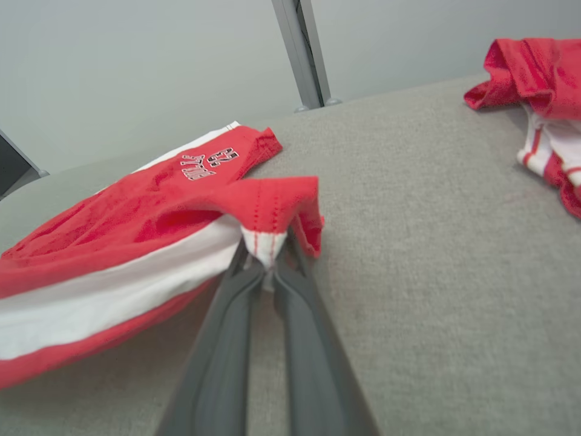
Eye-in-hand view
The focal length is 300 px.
Query: Could you tell me how far apart the point at (494, 299) and the point at (234, 74) really are? [mm] Number only.
Result: 643
Query: Nearer to camera: the point at (494, 299), or the point at (234, 74)?
Result: point at (494, 299)
Query: what is distance of the point at (80, 194) to the camera
[mm] Number only.
Result: 393
Query: Guess how far the point at (387, 88) is from the lens. [mm] Number only.
Result: 606
Query: The point at (560, 238) — depth? [mm] Number only.
Result: 159
Query: Measure the straight-line distance from the point at (523, 201) to the point at (80, 194). [mm] Number only.
Result: 481
Query: I want the one farther from the camera, the point at (151, 72) or the point at (523, 201).
Result: point at (151, 72)
